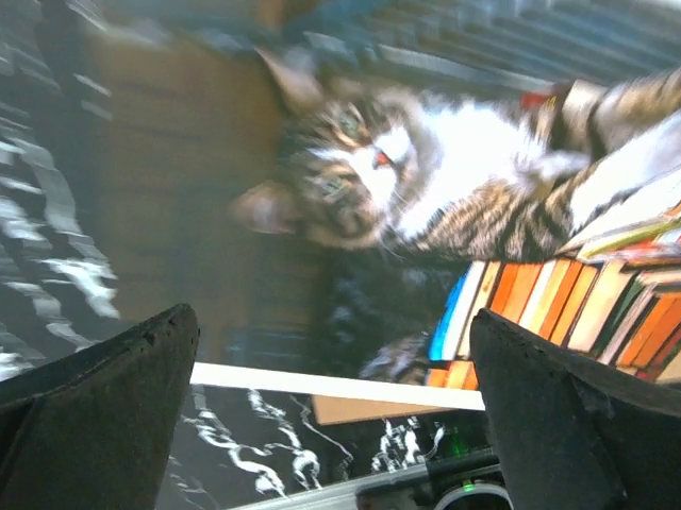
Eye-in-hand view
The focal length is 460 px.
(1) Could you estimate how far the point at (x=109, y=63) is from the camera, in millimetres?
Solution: 222
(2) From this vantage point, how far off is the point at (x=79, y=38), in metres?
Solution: 0.216
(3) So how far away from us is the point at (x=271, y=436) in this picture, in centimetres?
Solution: 36.2
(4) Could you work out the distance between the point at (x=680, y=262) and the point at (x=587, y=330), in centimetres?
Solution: 7.2
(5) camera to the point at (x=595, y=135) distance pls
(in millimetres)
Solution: 250
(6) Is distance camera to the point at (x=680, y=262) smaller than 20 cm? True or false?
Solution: False.
